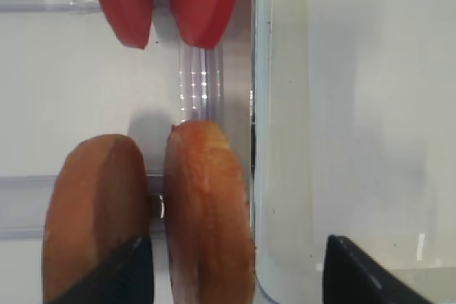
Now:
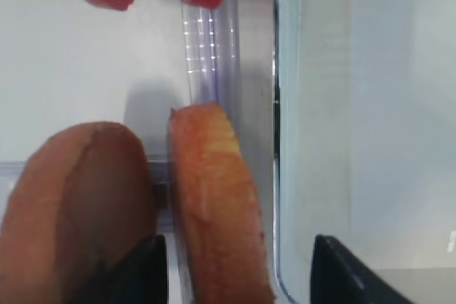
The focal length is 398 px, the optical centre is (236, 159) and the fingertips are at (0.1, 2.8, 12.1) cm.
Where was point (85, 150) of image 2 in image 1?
[110, 151]
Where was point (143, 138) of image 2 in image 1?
[144, 154]
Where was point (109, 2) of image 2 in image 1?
[134, 41]
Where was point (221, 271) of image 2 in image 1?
[217, 227]
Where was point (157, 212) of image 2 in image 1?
[149, 219]
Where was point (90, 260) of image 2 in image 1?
[112, 236]
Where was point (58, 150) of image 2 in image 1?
[90, 150]
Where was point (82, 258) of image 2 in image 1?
[107, 233]
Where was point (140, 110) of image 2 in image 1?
[141, 131]
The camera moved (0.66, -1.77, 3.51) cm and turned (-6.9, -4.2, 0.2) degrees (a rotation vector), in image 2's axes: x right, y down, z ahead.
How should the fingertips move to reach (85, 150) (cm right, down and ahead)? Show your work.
Same point in image 1: (110, 151)
Lens distortion: small
Corrected for the turn = (110, 151) rotated by (6.9, 4.2, -0.2) degrees = (140, 104)
Disparity in x = 140 − 85 = 55 px
Pixels from centre = 140 − 236 = -96 px
Depth = (focal length × move right − pixels from centre × move ahead) / disparity = (398 × 0.66 − (-96) × 3.51) / 55 = (262.68 − (-336.96)) / 55 = 599.64 / 55 = 10.9 cm
Right of the camera = (x − centre x) × depth / focal length = (85 − 236) × 10.9 / 398 = -4.1 cm
Down from the camera = (y − centre y) × depth / focal length = (150 − 159) × 10.9 / 398 = -0.2 cm
Offset = (right, down, depth) − fingertips = (-4.1, -0.2, 10.9) − (0.1, 2.8, 12.1) = (-4.2, -3.0, -1.2) cm
Between the fingers? no
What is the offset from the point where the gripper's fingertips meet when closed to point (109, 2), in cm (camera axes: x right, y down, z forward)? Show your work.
Same point in image 1: (134, 41)
Lens distortion: small
Corrected for the turn = (134, 41) rotated by (6.9, 4.2, -0.2) degrees = (160, -11)
Disparity in x = 160 − 109 = 51 px
Pixels from centre = 160 − 236 = -76 px
Depth = (focal length × move right − pixels from centre × move ahead) / disparity = (398 × 0.66 − (-76) × 3.51) / 51 = (262.68 − (-266.76)) / 51 = 529.44 / 51 = 10.4 cm
Right of the camera = (x − centre x) × depth / focal length = (109 − 236) × 10.4 / 398 = -3.3 cm
Down from the camera = (y − centre y) × depth / focal length = (2 − 159) × 10.4 / 398 = -4.1 cm
Offset = (right, down, depth) − fingertips = (-3.3, -4.1, 10.4) − (0.1, 2.8, 12.1) = (-3.4, -6.9, -1.7) cm
Between the fingers? no
